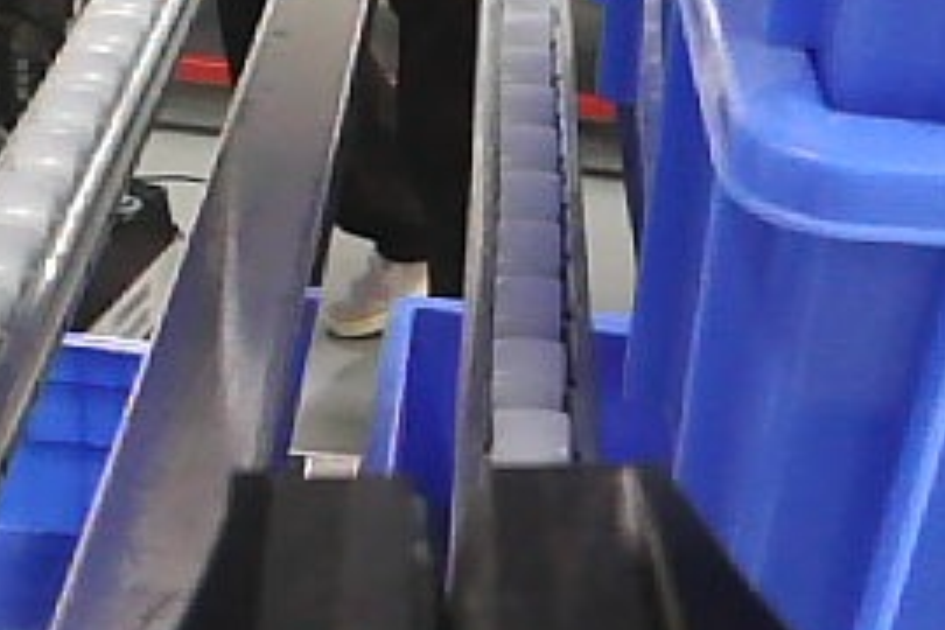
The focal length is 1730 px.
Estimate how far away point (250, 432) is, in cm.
45.0
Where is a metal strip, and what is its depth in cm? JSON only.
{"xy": [211, 400], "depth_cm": 46.1}
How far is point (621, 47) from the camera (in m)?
0.783
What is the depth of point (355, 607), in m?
0.095
